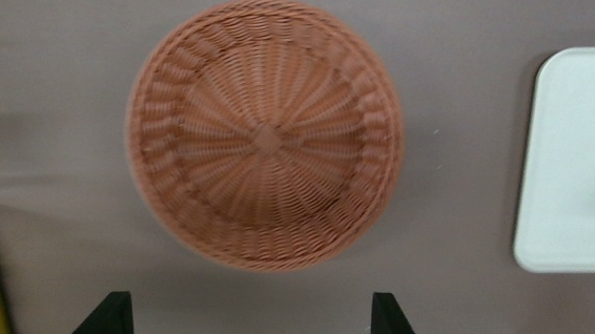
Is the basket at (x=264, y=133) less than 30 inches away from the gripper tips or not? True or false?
True
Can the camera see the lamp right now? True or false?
False
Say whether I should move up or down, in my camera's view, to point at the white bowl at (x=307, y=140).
I can't answer that: there isn't a white bowl in the photo.
